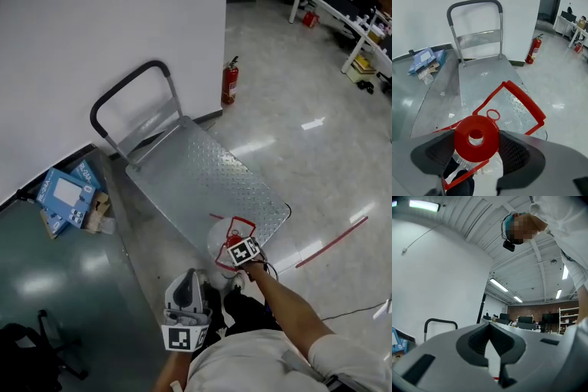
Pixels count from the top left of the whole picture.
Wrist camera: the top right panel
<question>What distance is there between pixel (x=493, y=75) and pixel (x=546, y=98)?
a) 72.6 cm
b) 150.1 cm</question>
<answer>a) 72.6 cm</answer>
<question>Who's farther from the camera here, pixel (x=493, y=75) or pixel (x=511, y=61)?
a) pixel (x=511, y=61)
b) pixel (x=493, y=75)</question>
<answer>a) pixel (x=511, y=61)</answer>
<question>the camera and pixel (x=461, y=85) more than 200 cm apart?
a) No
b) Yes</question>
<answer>a) No</answer>
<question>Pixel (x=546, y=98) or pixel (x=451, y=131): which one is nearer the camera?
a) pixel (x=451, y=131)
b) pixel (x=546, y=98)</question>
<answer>a) pixel (x=451, y=131)</answer>
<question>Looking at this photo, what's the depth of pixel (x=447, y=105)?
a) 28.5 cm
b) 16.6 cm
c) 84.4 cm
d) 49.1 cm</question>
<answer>c) 84.4 cm</answer>
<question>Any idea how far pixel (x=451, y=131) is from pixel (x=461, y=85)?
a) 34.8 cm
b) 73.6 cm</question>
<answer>b) 73.6 cm</answer>
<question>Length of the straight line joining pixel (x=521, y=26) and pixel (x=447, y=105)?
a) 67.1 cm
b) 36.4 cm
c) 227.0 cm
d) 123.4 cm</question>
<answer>d) 123.4 cm</answer>
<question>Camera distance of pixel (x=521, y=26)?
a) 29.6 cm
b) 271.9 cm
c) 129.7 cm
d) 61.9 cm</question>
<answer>d) 61.9 cm</answer>
